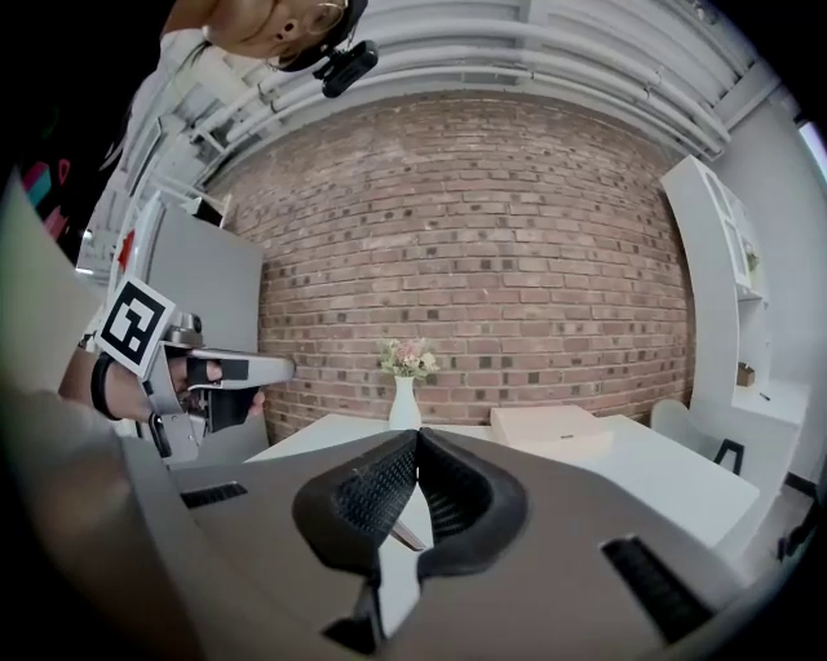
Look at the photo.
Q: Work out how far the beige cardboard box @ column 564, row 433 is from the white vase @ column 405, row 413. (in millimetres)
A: 466
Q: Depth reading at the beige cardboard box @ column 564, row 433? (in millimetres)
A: 427
